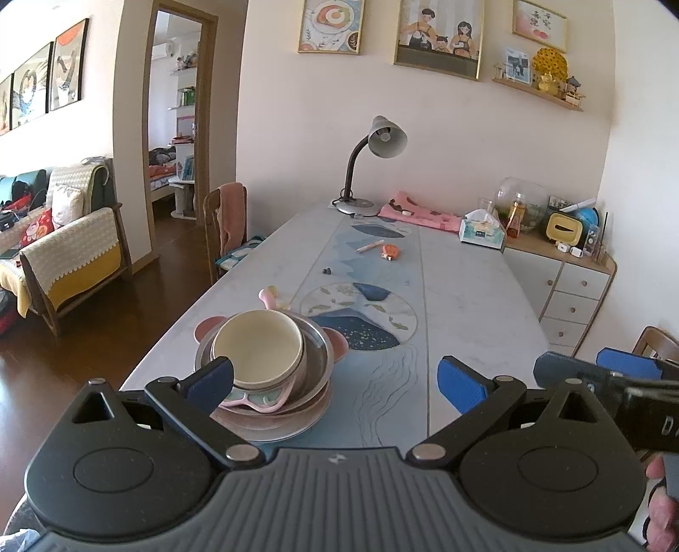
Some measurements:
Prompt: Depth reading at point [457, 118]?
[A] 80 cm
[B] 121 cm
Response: B

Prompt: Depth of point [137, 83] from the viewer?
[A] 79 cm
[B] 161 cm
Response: B

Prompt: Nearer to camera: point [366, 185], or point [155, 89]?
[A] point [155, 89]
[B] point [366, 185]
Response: B

